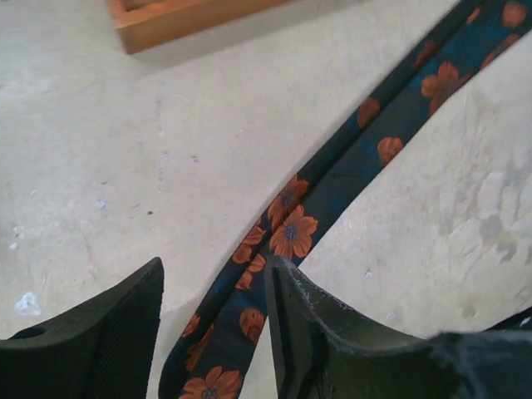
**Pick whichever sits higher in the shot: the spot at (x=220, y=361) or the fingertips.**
The fingertips.

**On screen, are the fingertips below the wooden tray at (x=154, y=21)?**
Yes.

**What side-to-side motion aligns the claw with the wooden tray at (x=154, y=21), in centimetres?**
Left 4.1 centimetres.

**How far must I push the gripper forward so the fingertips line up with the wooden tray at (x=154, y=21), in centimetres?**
13.2 centimetres.

